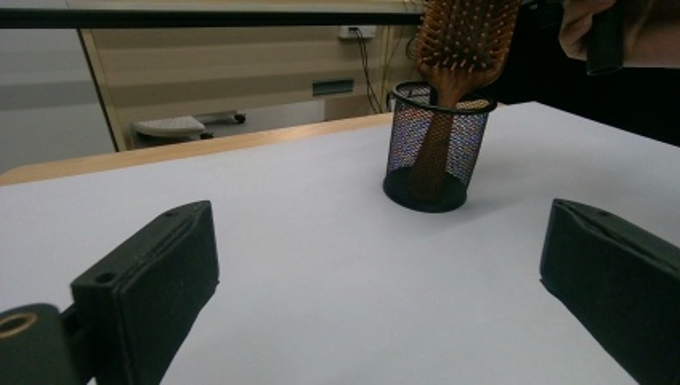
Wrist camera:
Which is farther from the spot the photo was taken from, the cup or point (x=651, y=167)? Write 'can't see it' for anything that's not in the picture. point (x=651, y=167)
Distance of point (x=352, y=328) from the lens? about 8.2 inches
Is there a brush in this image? yes
